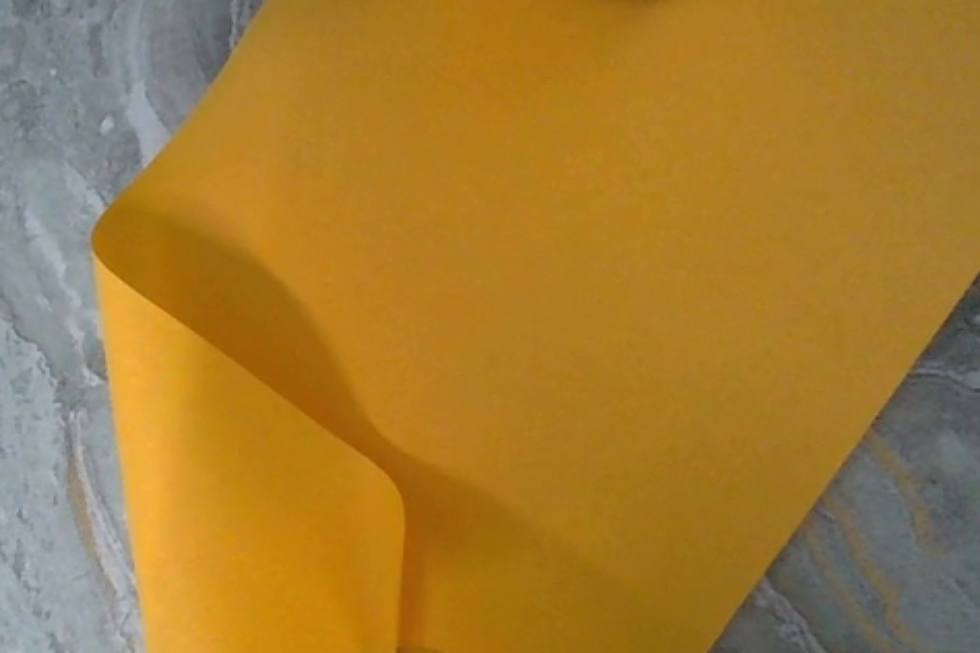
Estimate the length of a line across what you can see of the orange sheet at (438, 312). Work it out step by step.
Physical size ≈ 10.3 cm
Edges: (104, 316), (948, 308)
Apparent size = √((948 − 104)² + (316 − 308)²) = 844 px
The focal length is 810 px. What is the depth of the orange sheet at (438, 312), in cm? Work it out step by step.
Depth = focal length × physical size ÷ apparent size = 810 × 10.3 ÷ 844 = 9.9 cm
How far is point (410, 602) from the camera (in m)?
0.097
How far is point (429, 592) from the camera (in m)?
0.097
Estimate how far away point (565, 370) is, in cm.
9.2
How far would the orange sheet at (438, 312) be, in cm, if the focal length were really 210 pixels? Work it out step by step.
Depth = focal length × physical size ÷ apparent size = 210 × 10.3 ÷ 844 = 2.6 cm
